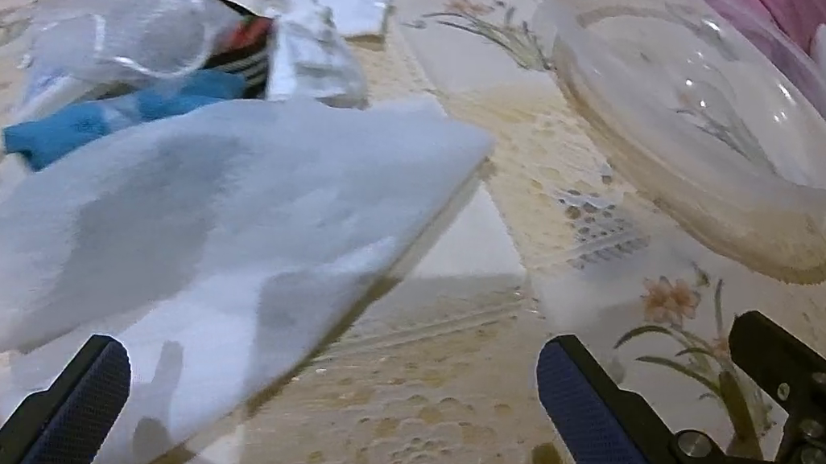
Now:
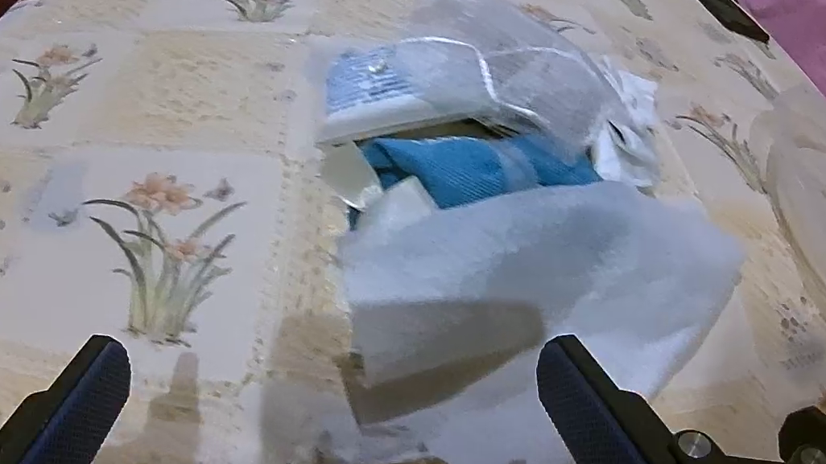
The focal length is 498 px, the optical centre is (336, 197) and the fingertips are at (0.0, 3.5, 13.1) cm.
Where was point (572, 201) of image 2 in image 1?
[160, 134]
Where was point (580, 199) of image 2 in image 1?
[170, 130]
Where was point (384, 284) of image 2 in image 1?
out of view
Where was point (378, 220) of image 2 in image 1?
out of view
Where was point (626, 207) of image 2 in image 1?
[246, 124]
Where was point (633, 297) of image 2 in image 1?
[272, 222]
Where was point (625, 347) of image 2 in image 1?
[282, 281]
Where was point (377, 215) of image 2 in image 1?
out of view
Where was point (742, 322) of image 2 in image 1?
[492, 222]
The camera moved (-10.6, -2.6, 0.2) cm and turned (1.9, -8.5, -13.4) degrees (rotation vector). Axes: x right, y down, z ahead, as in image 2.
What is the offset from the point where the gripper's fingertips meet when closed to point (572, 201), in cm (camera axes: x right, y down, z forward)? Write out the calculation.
Same point in image 1: (160, 134)
Lens distortion: too large to triangulate
Estimated depth ≈ 15.1 cm
Right of the camera ≈ 7.8 cm
Down from the camera ≈ 0.1 cm
Offset = (right, down, depth) - fingertips = (7.8, 0.1, 15.1) - (0.0, 3.5, 13.1) = (7.8, -3.4, 2.0) cm
Is that point where the fingertips would close? no
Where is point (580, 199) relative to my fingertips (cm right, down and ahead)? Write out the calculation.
Same point in image 1: (170, 130)
Lens distortion: too large to triangulate
Estimated depth ≈ 15.2 cm
Right of the camera ≈ 8.1 cm
Down from the camera ≈ 0.1 cm
Offset = (right, down, depth) - fingertips = (8.1, 0.1, 15.2) - (0.0, 3.5, 13.1) = (8.1, -3.4, 2.1) cm
Is that point where the fingertips would close? no
